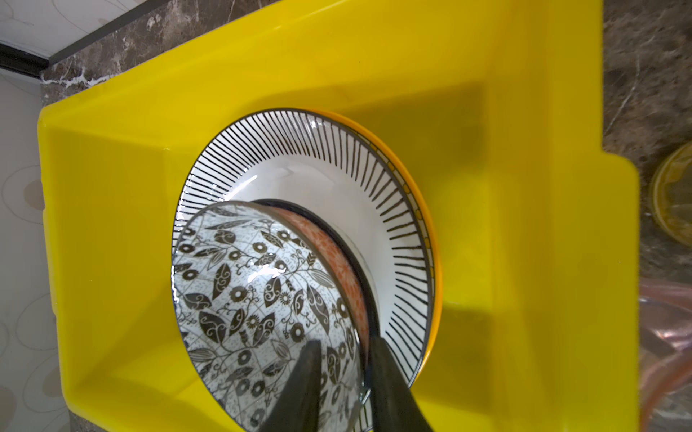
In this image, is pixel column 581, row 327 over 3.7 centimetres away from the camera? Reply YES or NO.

YES

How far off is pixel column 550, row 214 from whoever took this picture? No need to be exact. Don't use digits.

eight centimetres

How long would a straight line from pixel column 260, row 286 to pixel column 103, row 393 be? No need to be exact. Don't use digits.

twenty centimetres

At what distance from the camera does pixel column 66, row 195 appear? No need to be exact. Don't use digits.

twenty-one centimetres

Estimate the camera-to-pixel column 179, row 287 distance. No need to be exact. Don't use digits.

fourteen centimetres

